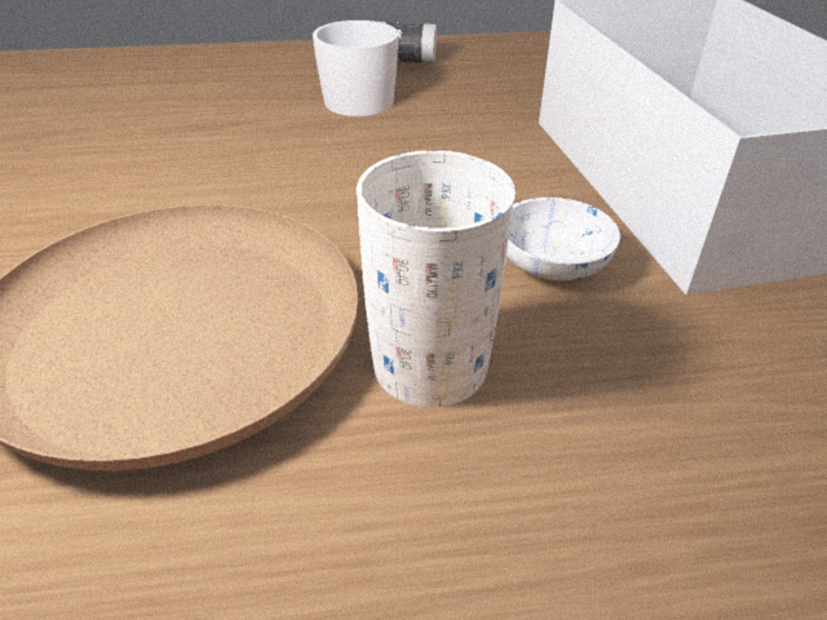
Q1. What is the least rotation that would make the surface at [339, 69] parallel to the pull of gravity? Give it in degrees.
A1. Around 4 deg

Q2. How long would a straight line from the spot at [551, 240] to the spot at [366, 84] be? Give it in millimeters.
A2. Around 311 mm

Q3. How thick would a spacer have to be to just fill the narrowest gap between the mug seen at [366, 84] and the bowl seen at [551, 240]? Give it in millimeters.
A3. Around 280 mm

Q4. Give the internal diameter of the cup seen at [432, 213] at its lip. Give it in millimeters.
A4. Around 83 mm

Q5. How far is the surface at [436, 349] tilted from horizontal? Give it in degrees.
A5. Around 87 deg

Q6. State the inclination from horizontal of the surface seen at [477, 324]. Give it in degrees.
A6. Around 88 deg

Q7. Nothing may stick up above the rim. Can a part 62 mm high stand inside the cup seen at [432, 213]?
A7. Yes

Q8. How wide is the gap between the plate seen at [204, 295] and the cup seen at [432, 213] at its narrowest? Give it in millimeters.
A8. Around 11 mm

